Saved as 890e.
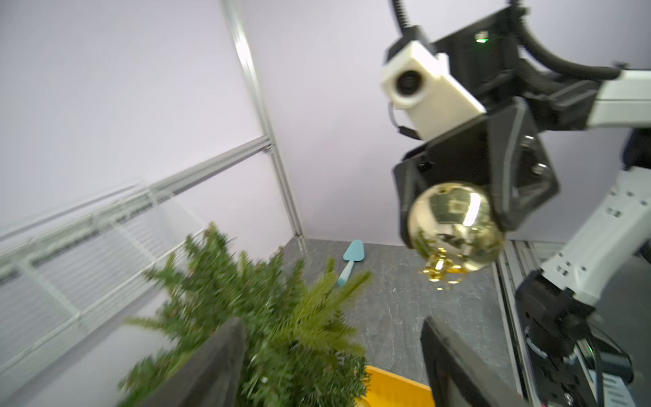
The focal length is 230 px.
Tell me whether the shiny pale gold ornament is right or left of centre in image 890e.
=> Right.
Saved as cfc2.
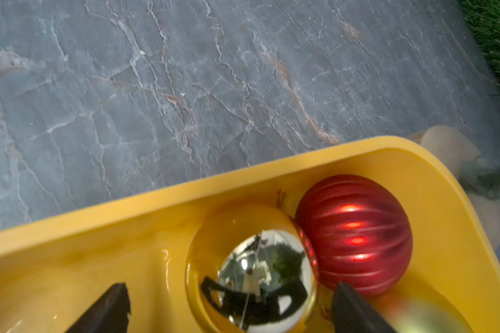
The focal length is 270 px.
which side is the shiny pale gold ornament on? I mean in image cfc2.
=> Right.
